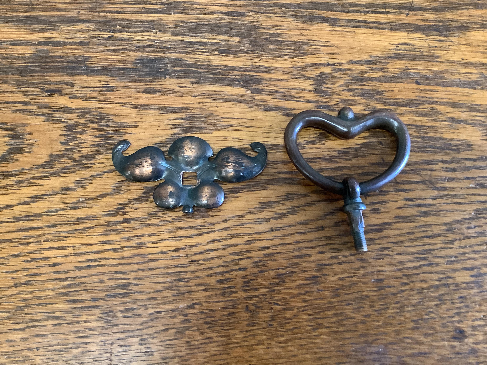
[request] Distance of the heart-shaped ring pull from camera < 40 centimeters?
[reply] yes
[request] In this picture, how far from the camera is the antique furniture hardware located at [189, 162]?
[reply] about 19.0 centimeters
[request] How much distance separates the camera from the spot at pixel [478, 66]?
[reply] about 20.6 centimeters
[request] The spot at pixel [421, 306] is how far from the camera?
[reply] about 18.1 centimeters
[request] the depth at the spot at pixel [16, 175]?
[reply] about 19.0 centimeters
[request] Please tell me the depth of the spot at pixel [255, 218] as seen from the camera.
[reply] about 18.8 centimeters
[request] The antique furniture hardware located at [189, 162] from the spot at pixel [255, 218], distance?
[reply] about 3.7 centimeters
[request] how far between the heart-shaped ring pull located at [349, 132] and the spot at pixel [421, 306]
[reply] about 7.8 centimeters
